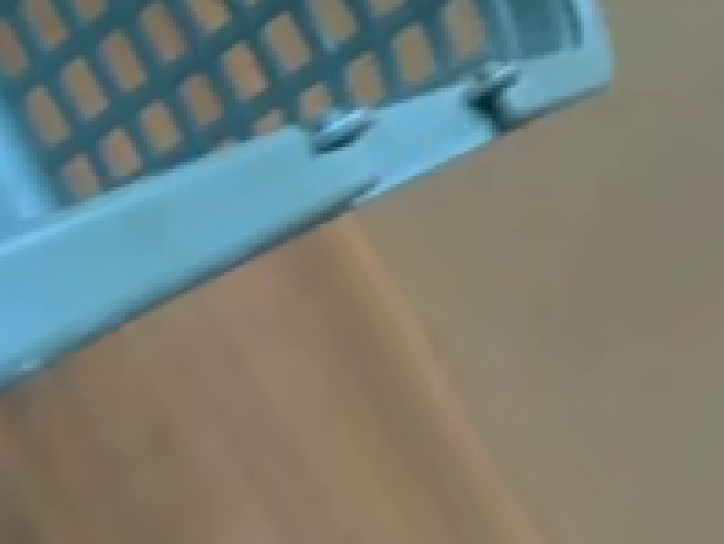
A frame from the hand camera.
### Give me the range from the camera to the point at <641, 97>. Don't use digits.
twenty-nine inches

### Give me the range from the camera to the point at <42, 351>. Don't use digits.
five inches

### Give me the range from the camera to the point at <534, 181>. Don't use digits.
thirty inches

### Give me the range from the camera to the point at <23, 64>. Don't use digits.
twenty-one inches

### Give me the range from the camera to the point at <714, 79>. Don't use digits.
twenty-eight inches

